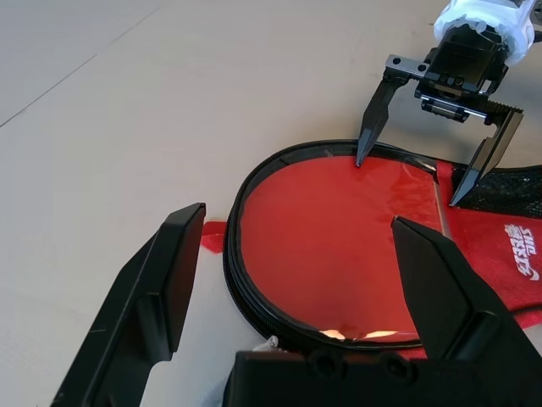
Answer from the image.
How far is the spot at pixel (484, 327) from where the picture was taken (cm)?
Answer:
7.7 cm.
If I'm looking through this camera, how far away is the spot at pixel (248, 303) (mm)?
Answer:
210 mm.
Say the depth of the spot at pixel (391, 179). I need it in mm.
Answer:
270 mm.
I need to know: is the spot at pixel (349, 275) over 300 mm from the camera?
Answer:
No.
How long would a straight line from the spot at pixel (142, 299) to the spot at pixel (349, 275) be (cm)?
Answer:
17.5 cm.
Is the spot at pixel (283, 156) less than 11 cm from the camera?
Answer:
No.
